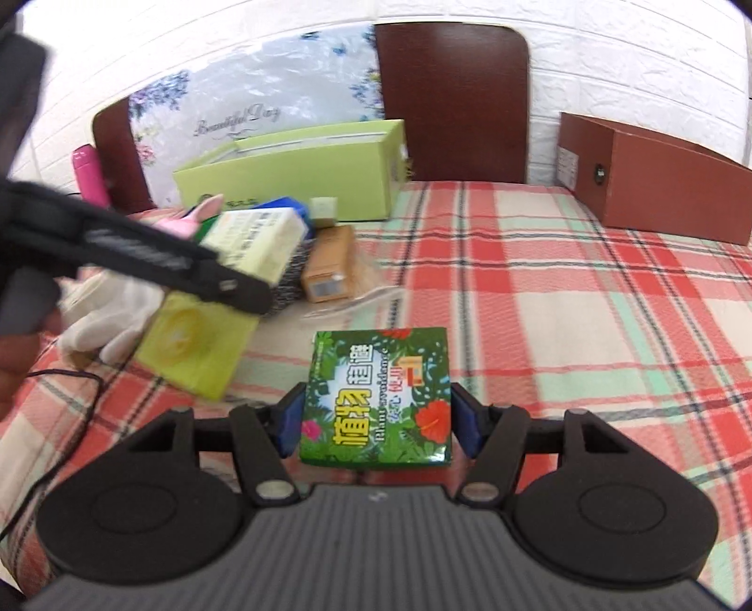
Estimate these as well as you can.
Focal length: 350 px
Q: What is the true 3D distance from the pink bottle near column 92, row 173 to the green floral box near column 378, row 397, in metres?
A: approx 0.778 m
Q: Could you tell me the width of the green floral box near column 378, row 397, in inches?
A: roughly 2.1 in
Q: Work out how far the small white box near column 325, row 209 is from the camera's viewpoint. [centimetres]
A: Roughly 29.7 cm from the viewpoint.
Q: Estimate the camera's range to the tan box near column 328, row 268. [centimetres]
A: Looks like 25.5 cm.
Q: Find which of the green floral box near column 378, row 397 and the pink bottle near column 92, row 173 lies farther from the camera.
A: The pink bottle, I'd say.
